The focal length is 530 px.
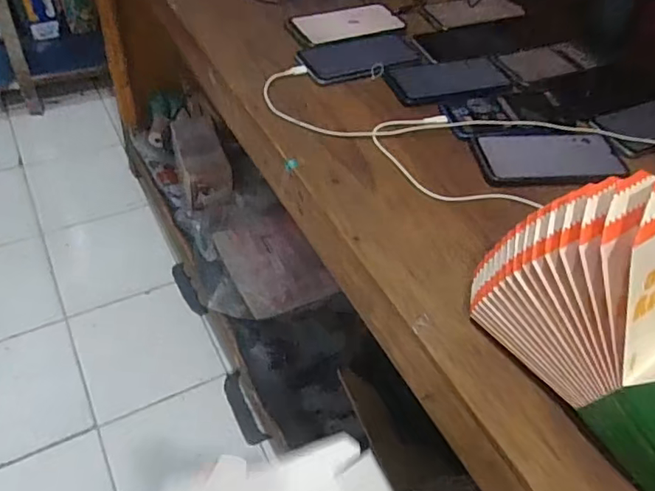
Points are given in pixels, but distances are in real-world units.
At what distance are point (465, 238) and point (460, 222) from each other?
0.021 m

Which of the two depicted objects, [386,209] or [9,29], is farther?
[9,29]

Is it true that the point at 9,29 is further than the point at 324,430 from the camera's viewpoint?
Yes

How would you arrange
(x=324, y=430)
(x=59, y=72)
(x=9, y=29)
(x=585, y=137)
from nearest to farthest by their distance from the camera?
(x=585, y=137), (x=324, y=430), (x=9, y=29), (x=59, y=72)

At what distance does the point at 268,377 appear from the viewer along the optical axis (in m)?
1.150

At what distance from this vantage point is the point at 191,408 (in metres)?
1.218

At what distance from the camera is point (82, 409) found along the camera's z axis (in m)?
1.173

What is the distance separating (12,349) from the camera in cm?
125.8

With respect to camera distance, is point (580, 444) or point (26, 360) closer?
point (580, 444)

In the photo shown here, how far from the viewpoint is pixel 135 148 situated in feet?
4.733

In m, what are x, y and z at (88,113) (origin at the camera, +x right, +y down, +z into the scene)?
(-0.837, -0.465, 1.850)

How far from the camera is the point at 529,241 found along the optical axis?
0.413 m

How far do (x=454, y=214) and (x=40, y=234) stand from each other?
1296 mm

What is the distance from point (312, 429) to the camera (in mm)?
1130

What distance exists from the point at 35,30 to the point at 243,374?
4.517ft

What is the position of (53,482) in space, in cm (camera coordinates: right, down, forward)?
(-56.4, 48.8, 108.4)

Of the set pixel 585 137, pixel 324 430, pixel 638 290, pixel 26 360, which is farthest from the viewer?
pixel 26 360

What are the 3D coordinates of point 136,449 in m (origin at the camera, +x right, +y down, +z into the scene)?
(-0.417, 0.444, 1.153)

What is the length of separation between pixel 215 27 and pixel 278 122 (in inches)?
7.90

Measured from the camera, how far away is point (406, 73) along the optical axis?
707mm

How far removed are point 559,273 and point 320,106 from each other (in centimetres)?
37.3

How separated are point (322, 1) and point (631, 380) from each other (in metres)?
0.690

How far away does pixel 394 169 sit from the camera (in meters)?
0.594
